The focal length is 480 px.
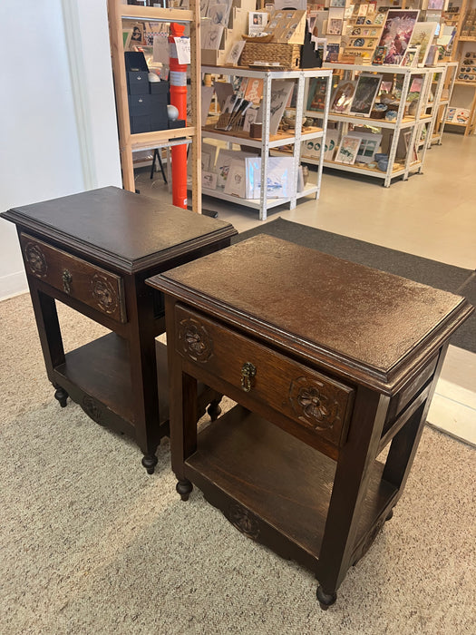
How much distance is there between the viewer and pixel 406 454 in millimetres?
1269

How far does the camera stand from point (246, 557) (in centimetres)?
128

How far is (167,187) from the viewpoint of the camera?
4.41 meters

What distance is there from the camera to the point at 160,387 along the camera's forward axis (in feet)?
5.31

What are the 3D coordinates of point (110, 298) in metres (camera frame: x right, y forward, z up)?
(-0.34, 1.28, 0.05)

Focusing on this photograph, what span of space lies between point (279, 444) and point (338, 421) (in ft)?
1.76

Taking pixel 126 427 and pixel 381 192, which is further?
pixel 381 192

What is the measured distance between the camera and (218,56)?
3.64 m

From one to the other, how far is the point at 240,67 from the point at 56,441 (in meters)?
3.03

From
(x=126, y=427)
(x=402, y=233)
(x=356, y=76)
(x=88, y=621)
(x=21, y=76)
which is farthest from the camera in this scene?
(x=356, y=76)

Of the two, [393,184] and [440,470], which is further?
[393,184]

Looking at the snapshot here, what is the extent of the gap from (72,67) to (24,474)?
192 centimetres

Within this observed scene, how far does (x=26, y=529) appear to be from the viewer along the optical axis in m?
1.34

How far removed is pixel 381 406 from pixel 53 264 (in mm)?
1028

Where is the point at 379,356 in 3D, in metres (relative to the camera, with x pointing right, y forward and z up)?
(0.25, 0.85, -0.07)

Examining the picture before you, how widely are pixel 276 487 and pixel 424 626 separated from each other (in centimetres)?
46

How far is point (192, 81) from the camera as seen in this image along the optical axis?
280 cm

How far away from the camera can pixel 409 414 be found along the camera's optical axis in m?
1.10

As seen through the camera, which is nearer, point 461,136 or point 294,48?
point 294,48

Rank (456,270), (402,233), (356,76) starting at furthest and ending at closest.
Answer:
1. (356,76)
2. (402,233)
3. (456,270)

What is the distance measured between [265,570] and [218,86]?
3844mm

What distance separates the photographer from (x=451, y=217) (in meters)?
4.05

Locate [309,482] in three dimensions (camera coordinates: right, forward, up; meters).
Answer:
(0.19, 1.28, -0.44)
